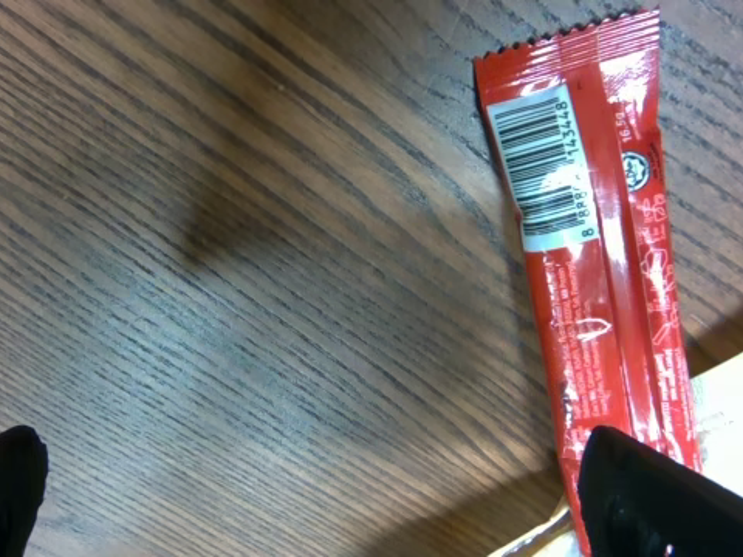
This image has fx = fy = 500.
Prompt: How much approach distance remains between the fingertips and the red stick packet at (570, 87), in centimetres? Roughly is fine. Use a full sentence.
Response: Projected onto the approach axis, the distance from the fingertips to the red stick packet at (570, 87) comes to 4 centimetres.

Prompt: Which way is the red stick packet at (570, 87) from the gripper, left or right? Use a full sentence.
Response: The lateral correction needed for the red stick packet at (570, 87) is to the right.

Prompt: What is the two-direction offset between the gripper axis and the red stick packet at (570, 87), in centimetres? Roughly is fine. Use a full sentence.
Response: To line the gripper up with the red stick packet at (570, 87) in its own frame, it should move 6 centimetres to the right and 6 centimetres up.

